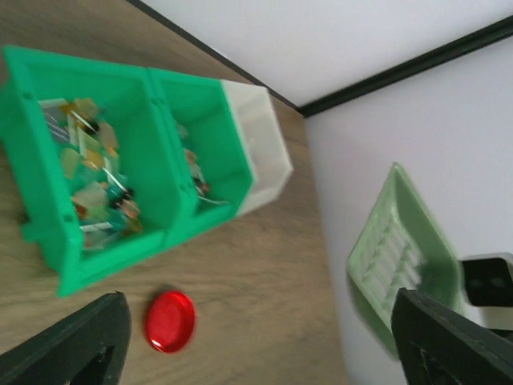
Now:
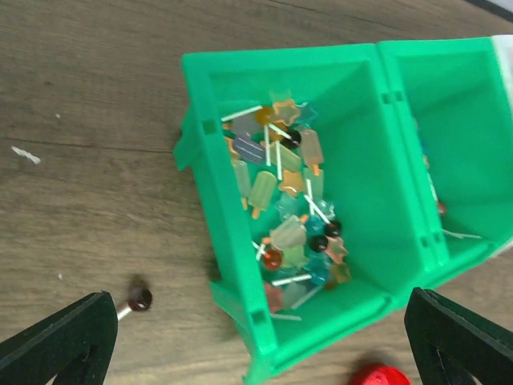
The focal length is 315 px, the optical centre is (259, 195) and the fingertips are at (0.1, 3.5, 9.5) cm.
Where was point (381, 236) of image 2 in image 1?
[159, 190]
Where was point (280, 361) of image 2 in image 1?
[87, 275]
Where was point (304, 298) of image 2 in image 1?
[105, 239]
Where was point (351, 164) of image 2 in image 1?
[137, 145]
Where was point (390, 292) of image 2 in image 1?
[167, 227]
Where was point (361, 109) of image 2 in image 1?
[139, 108]
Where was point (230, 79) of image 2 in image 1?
[41, 72]
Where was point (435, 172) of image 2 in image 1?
[202, 164]
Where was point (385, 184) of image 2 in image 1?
[158, 155]
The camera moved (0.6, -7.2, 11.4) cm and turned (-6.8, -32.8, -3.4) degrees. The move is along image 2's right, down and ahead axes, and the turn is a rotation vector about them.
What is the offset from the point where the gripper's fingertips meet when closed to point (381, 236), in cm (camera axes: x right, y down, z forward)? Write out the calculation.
In image 1: (159, 190)
Lens distortion: small
Without the rotation = (159, 190) rotated by (6.8, 32.8, 3.4) degrees = (346, 151)
Disparity in y = 151 - 236 = -85 px
Pixels from centre = 151 - 195 = -44 px
Depth = (focal length · move down - pixels from centre · move ahead) / disparity = (315 · (-7.2) - (-44) · 11.4) / (-85) = (-2268 - (-501.6)) / (-85) = -1766.4 / (-85) = 20.8 cm
Right of the camera = (x - centre x) · depth / focal length = (381 - 259) · 20.8 / 315 = 8.1 cm
Down from the camera = (y - centre y) · depth / focal length = (236 - 195) · 20.8 / 315 = 2.7 cm
Offset = (right, down, depth) - fingertips = (8.1, 2.7, 20.8) - (0.1, 3.5, 9.5) = (8.0, -0.8, 11.3) cm
Between the fingers? no
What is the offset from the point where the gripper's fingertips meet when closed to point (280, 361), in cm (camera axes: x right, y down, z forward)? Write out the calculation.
In image 1: (87, 275)
Lens distortion: small
Without the rotation = (87, 275) rotated by (6.8, 32.8, 3.4) degrees = (281, 224)
Disparity in y = 224 - 361 = -137 px
Pixels from centre = 224 - 195 = 29 px
Depth = (focal length · move down - pixels from centre · move ahead) / disparity = (315 · (-7.2) - 29 · 11.4) / (-137) = (-2268 - 330.6) / (-137) = -2598.6 / (-137) = 19.0 cm
Right of the camera = (x - centre x) · depth / focal length = (280 - 259) · 19.0 / 315 = 1.3 cm
Down from the camera = (y - centre y) · depth / focal length = (361 - 195) · 19.0 / 315 = 10.0 cm
Offset = (right, down, depth) - fingertips = (1.3, 10.0, 19.0) - (0.1, 3.5, 9.5) = (1.2, 6.5, 9.5) cm
Between the fingers? no
